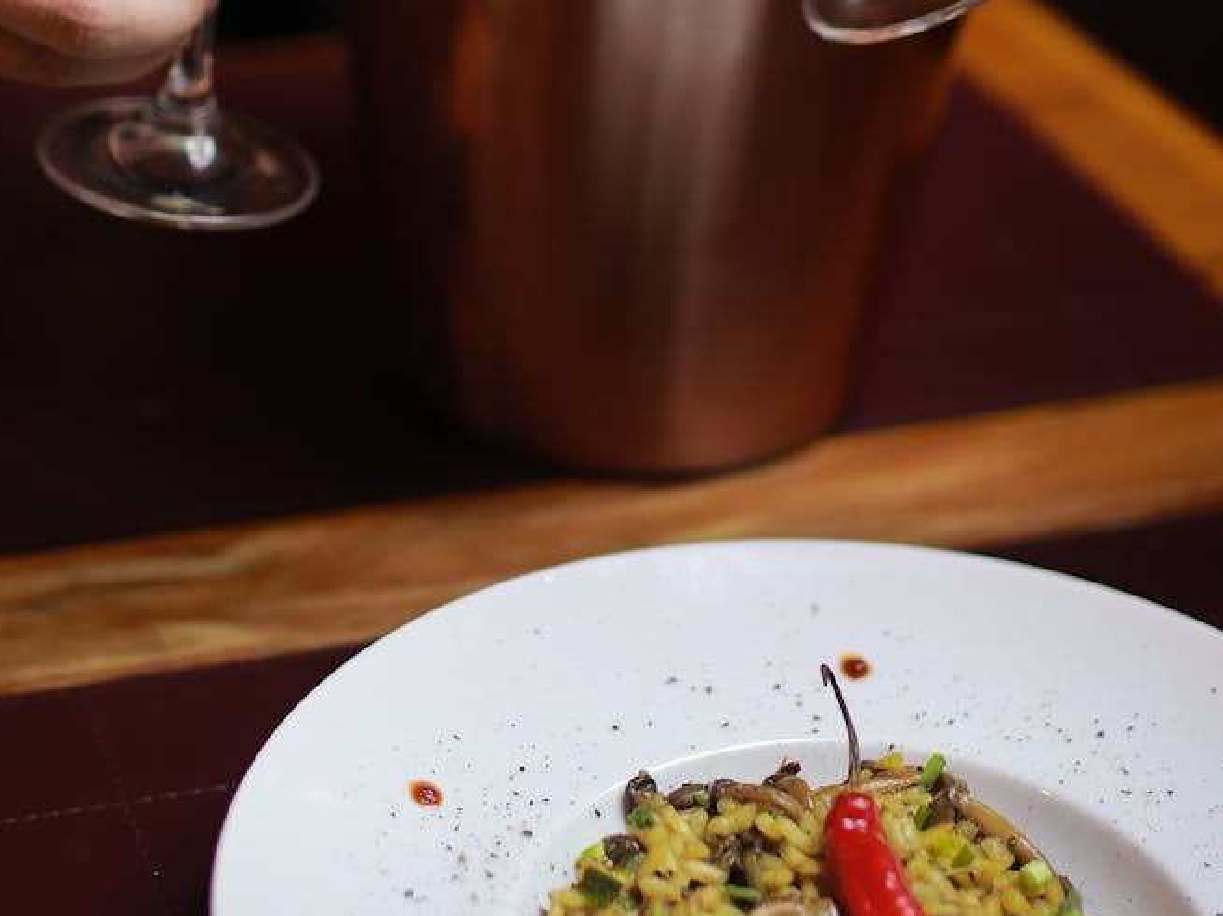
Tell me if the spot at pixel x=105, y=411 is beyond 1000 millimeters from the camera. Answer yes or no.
No
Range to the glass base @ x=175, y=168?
Maybe 78.8 centimeters.
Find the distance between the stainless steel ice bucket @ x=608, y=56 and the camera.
I'd estimate 76.9 centimeters.
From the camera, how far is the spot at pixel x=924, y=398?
Depth: 84.7 centimeters.
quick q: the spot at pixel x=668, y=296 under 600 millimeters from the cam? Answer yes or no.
No
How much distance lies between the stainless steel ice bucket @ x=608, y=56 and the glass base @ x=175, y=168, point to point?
They're about 10.4 centimeters apart.
